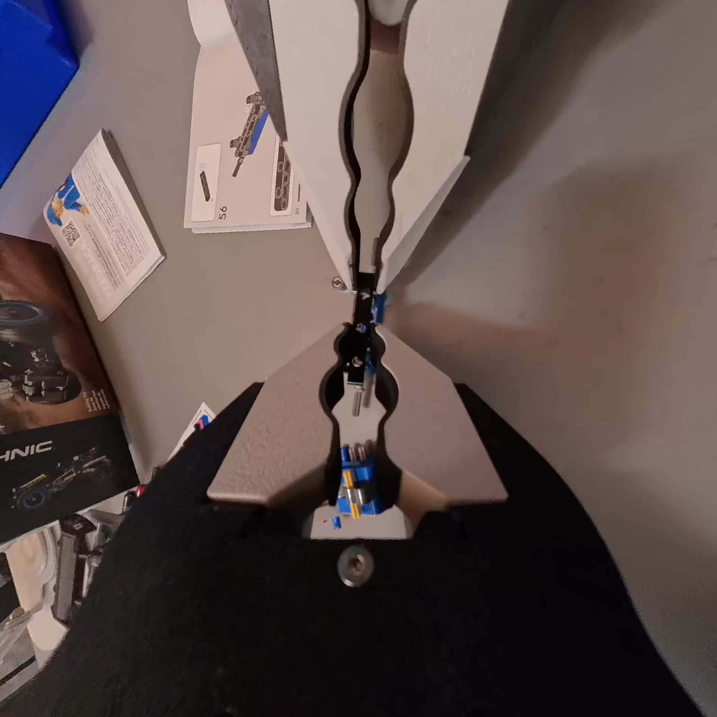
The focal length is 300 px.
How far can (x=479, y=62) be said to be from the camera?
0.085 m

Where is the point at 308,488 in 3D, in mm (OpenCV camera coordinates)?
(-11, 29, 68)

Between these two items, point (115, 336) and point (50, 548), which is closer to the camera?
point (115, 336)

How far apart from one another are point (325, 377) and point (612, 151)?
16.7 centimetres

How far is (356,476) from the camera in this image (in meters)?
0.160

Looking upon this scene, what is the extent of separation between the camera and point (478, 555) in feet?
0.168

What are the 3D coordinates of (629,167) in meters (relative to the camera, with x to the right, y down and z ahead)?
(0.123, -0.086, 0.136)

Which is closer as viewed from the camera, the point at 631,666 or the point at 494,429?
the point at 631,666

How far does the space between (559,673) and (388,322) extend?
0.156 metres

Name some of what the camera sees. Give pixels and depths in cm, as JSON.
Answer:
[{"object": "black holed beam", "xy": [364, 306], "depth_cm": 14.9}, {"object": "grey axle", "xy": [356, 403], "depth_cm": 17.7}, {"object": "open instruction booklet", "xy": [240, 155], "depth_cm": 21.0}]

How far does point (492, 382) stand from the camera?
0.531 feet

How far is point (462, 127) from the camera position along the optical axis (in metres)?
0.095

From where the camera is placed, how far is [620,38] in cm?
13.5

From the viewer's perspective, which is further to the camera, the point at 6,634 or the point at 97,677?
the point at 6,634

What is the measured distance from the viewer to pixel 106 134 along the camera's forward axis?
266 millimetres

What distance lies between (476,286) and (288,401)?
123 mm

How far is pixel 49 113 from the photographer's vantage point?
0.299 m

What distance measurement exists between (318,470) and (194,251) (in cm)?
23.4
